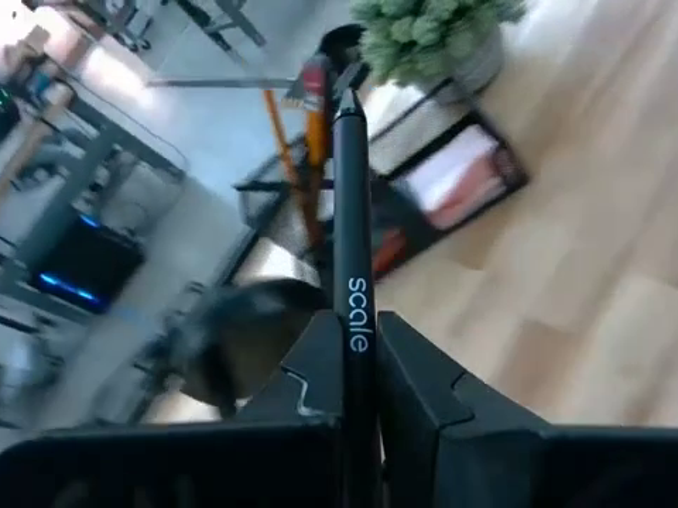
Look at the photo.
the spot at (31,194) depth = 272 cm
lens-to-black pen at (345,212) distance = 11 cm
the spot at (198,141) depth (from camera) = 315 cm
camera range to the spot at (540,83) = 40 cm
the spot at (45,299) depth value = 282 cm
